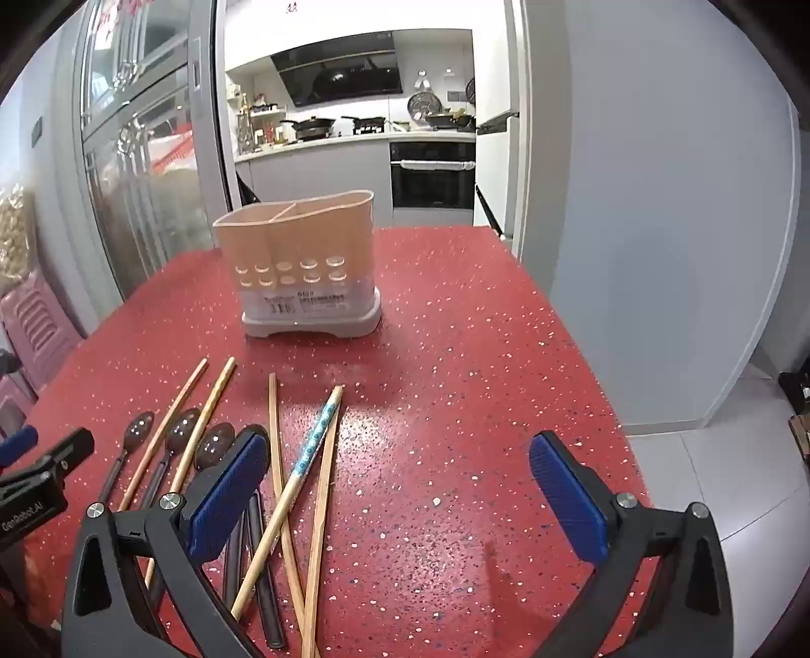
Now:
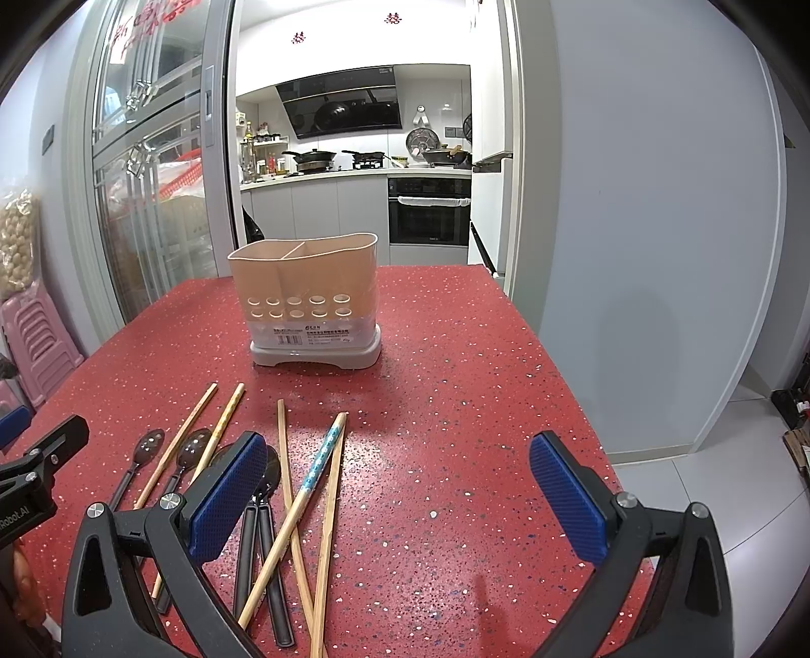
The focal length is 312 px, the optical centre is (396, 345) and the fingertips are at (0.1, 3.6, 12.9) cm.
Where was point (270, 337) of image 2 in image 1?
[261, 307]
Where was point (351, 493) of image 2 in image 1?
[346, 477]
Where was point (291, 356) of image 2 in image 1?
[284, 325]
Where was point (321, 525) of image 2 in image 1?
[313, 514]
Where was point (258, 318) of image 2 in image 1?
[248, 287]
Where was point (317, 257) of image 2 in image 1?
[308, 217]
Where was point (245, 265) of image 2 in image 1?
[232, 231]
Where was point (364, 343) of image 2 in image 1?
[362, 309]
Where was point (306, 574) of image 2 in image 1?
[297, 569]
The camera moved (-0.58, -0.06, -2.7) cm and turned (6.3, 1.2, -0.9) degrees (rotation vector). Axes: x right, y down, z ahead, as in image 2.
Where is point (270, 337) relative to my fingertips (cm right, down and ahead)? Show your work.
Same point in image 1: (261, 307)
Lens distortion: too large to triangulate
Depth ≈ 33.0 cm
Right of the camera ≈ -14.2 cm
Down from the camera ≈ -0.9 cm
From the fingertips = (right, down, depth) − fingertips = (-14.2, -0.9, 33.0) − (0.1, 3.6, 12.9) = (-14.3, -4.5, 20.1) cm
Between the fingers? no
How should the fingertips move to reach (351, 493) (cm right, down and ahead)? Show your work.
Same point in image 1: (346, 477)
Lens distortion: too large to triangulate
Depth ≈ 20.8 cm
Right of the camera ≈ -3.3 cm
Down from the camera ≈ 10.8 cm
From the fingertips = (right, down, depth) − fingertips = (-3.3, 10.8, 20.8) − (0.1, 3.6, 12.9) = (-3.4, 7.2, 7.9) cm
Between the fingers? no
